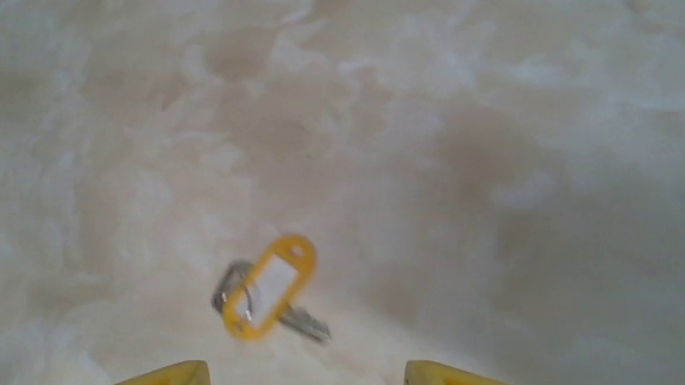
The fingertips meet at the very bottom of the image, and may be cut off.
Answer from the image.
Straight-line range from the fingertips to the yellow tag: 11 centimeters.
